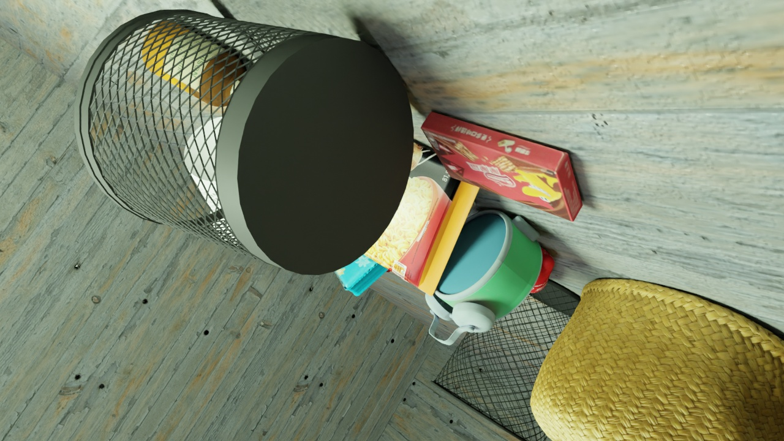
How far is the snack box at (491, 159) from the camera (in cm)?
49.3
